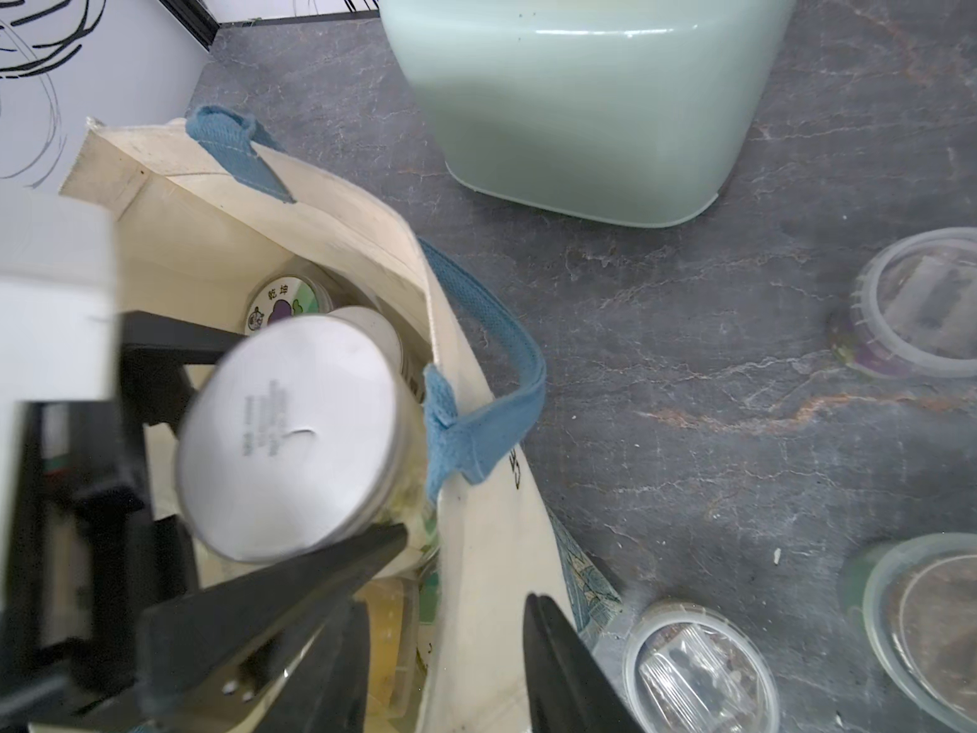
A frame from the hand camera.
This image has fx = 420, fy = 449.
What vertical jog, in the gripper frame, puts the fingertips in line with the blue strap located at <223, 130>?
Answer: Up 0.095 metres
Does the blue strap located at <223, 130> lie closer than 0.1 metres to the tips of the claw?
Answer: No
